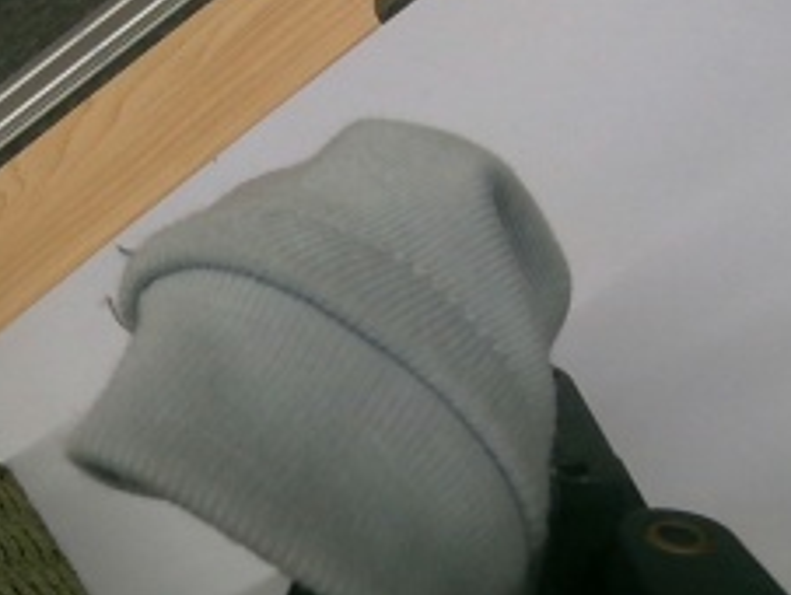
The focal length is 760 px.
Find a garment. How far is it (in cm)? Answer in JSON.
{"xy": [327, 404], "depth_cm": 7.0}
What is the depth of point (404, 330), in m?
0.07
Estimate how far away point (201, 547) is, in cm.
35.1
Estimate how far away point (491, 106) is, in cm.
38.1
